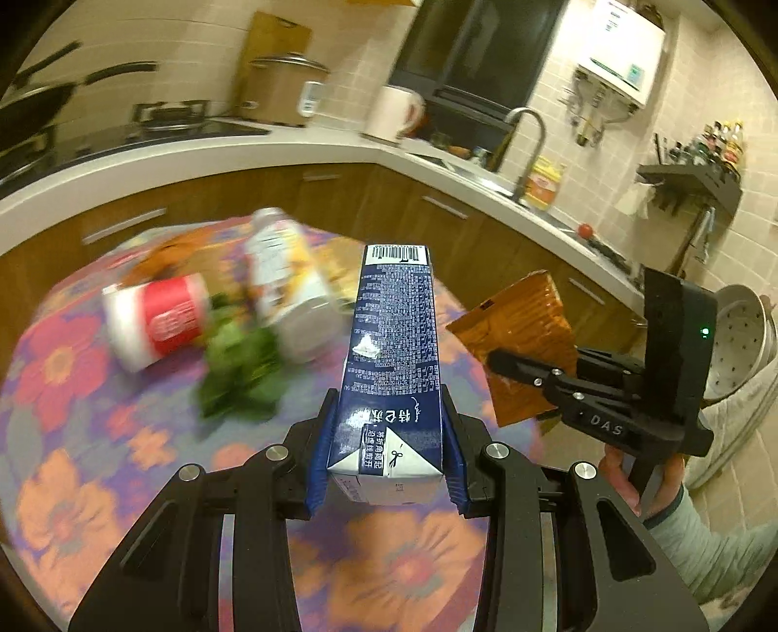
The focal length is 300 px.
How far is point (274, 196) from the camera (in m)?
0.580
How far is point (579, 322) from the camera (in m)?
0.800
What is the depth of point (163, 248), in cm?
24.0
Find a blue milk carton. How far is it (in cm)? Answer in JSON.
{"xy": [387, 440], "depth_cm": 9.0}
